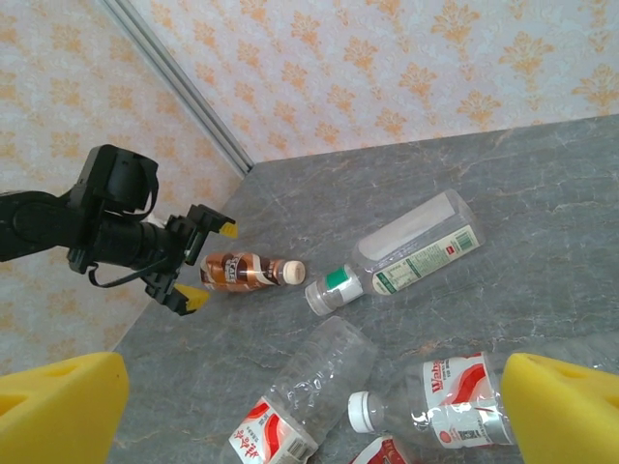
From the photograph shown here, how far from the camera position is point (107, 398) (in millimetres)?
86

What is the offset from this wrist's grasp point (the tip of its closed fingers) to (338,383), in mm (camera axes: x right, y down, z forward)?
(22, 107, 253)

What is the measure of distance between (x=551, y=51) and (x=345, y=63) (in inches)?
10.94

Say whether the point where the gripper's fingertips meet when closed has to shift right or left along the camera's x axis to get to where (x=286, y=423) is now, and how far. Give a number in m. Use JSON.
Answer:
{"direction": "left", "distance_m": 0.024}

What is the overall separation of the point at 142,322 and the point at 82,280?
5.64 inches

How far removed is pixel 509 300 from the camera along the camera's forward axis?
362 millimetres

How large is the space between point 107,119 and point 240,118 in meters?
0.260

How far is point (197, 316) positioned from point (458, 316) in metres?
0.404

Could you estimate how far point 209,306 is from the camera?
60.4cm

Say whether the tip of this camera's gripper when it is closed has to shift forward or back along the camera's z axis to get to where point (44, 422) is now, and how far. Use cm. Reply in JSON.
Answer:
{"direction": "back", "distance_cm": 2.7}

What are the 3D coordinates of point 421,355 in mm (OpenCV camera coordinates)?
(106, 124, 370)

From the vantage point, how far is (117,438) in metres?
0.509

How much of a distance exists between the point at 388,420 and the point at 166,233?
32.5cm

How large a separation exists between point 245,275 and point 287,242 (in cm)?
10.6

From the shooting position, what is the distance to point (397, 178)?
0.579 metres

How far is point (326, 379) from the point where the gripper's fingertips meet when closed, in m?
0.270

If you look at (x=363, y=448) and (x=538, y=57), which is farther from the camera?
(x=538, y=57)

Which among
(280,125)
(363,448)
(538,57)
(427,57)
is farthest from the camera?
(280,125)

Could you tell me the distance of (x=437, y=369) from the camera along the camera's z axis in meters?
0.287

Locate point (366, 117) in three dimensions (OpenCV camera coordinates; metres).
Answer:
(0.091, -0.192, 0.651)

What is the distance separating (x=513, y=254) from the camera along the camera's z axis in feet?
1.286

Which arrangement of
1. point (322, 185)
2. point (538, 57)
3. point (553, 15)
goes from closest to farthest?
point (553, 15)
point (538, 57)
point (322, 185)

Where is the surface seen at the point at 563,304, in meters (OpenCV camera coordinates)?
(0.222, 0.068, 0.333)

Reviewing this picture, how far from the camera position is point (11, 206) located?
1.080 ft

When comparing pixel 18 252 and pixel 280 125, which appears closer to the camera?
pixel 18 252

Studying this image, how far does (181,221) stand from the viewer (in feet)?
1.617

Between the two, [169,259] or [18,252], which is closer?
[18,252]
